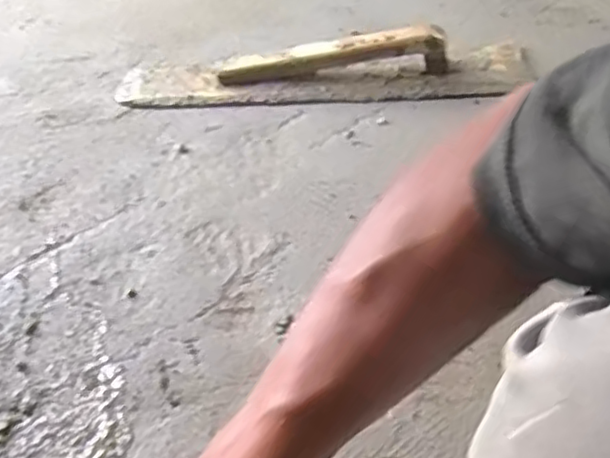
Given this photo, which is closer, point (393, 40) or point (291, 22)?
point (393, 40)

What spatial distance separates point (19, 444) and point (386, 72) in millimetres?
659

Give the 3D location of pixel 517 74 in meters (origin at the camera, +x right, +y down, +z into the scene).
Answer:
(0.307, -0.223, 0.947)

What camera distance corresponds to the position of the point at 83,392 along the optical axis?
2.228 feet

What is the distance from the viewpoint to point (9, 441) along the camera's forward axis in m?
0.65

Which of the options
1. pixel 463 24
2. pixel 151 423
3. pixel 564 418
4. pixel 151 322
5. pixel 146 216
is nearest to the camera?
pixel 564 418

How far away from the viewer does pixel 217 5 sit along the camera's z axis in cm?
113.7

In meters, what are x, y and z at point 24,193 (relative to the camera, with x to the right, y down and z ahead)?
(-0.353, -0.045, 0.864)

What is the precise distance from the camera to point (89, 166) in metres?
0.89

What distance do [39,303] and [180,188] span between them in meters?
0.21

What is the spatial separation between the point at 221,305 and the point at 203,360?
6.8cm

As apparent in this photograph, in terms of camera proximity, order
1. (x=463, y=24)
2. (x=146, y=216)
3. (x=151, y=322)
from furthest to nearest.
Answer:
(x=463, y=24), (x=146, y=216), (x=151, y=322)

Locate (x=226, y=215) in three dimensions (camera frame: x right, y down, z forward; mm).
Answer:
(-95, -17, 824)

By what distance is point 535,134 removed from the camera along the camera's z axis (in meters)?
0.25

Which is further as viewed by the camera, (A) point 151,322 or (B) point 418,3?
(B) point 418,3

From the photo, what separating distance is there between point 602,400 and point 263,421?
171 millimetres

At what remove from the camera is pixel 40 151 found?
91.2cm

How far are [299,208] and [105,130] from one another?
0.31 m

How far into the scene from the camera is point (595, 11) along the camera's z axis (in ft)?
3.38

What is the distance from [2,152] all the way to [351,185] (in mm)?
468

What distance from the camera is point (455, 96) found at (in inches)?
36.92

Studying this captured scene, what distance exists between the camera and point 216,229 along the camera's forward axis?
2.659 ft

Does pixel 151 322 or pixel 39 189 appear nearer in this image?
pixel 151 322
